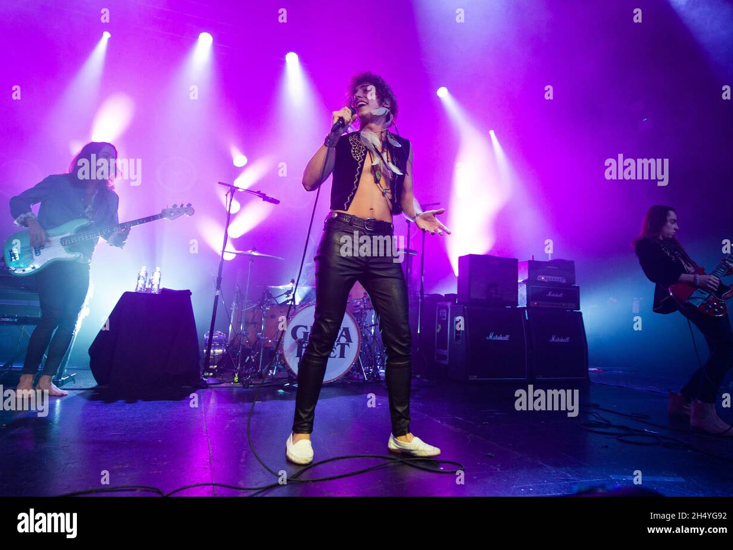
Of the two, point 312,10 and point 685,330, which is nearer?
point 312,10

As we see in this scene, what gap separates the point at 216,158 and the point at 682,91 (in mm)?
9310

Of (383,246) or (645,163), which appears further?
(645,163)

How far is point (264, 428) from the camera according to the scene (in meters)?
2.68

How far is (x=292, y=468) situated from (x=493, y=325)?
401 centimetres

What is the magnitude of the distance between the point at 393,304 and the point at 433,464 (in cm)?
85

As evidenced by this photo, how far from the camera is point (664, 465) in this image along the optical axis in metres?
2.08

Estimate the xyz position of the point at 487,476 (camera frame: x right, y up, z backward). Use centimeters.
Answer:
(57, -94, -179)

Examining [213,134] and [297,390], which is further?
[213,134]

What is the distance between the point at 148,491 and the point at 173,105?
8699 mm

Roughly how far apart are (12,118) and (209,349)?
626 centimetres

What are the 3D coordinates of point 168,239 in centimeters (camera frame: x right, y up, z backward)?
(-427, 76, -831)

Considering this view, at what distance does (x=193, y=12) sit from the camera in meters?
7.52

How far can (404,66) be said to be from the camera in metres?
8.10

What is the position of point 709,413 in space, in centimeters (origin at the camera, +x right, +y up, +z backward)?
(260, -105, -286)

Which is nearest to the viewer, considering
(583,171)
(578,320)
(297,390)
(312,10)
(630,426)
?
(297,390)

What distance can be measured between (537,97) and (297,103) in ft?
17.2

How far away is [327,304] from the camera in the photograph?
2.09 meters

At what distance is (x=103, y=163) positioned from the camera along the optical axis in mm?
3974

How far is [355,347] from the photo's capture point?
478cm

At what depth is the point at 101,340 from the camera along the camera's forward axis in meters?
3.92

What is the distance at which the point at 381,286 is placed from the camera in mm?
2177

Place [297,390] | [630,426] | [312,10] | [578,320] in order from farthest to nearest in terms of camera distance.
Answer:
[312,10], [578,320], [630,426], [297,390]
